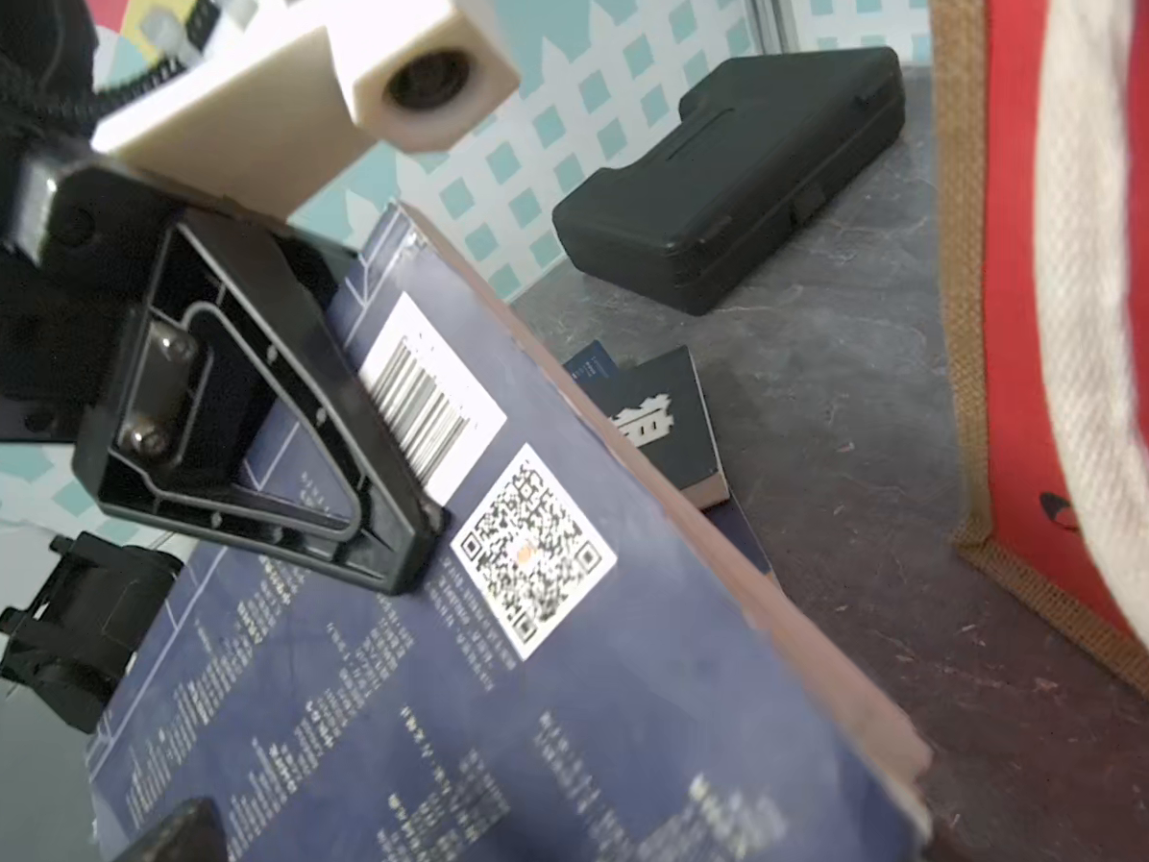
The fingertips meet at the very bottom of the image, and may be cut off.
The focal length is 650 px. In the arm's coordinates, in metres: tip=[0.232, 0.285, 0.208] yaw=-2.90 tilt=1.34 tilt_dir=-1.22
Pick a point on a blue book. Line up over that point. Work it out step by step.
Blue book: at (548, 793)
Where the gripper would land: (555, 858)
Error right in the image ≈ 0.001 m
Error up in the image ≈ 0.007 m
Image right, in the arm's axes = (cos(yaw), sin(yaw)) = (cos(-2.90), sin(-2.90)) = (-0.971, -0.239)
Image up, in the arm's axes = (-sin(yaw), cos(yaw)) = (0.239, -0.971)
Move = error right × image right + error up × image up = 0.001 × (-0.971, -0.239) + 0.007 × (0.239, -0.971) = (0.001, -0.007) m
Target = tip + move = (0.232, 0.285) + (0.001, -0.007) = (0.233, 0.278) m
Distance to move = √(0.001² + (-0.007)²) = 0.007 m
Already lined up (within 0.02 m)? 0.007 < 0.02, so yes
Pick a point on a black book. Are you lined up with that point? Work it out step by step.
Black book: at (649, 400)
Where the gripper would land: (555, 858)
Error right in the image ≈ 0.001 m
Error up in the image ≈ 0.301 m
Image right, in the arm's axes = (cos(yaw), sin(yaw)) = (cos(-2.90), sin(-2.90)) = (-0.971, -0.239)
Image up, in the arm's axes = (-sin(yaw), cos(yaw)) = (0.239, -0.971)
Move = error right × image right + error up × image up = 0.001 × (-0.971, -0.239) + 0.301 × (0.239, -0.971) = (0.071, -0.293) m
Target = tip + move = (0.232, 0.285) + (0.071, -0.293) = (0.303, -0.008) m
Distance to move = √(0.071² + (-0.293)²) = 0.301 m
Lined up (within 0.02 m)? 0.301 ≥ 0.02, so no
